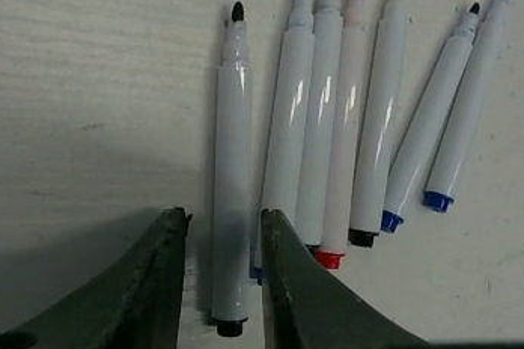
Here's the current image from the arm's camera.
Relative to the gripper, the black cap at (x=360, y=238) is on the right.
The white barrel at (x=470, y=100) sits four inches from the gripper's fingertips.
The left-right offset of the blue cap at (x=390, y=220) with respect to the end effector is two inches right.
